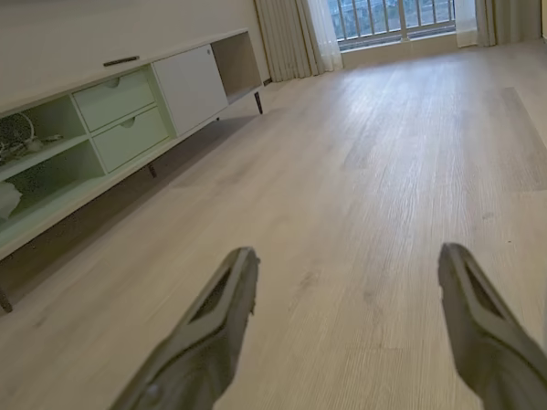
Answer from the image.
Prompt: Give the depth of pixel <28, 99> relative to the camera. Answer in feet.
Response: 4.6 feet or so.

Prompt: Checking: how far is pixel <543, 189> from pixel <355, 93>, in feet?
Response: 5.8 feet

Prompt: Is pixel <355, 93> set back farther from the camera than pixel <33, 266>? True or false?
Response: True.

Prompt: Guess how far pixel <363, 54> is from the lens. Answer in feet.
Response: Approximately 12.0 feet.

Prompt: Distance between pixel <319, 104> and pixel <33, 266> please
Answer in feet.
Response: It's about 5.8 feet.

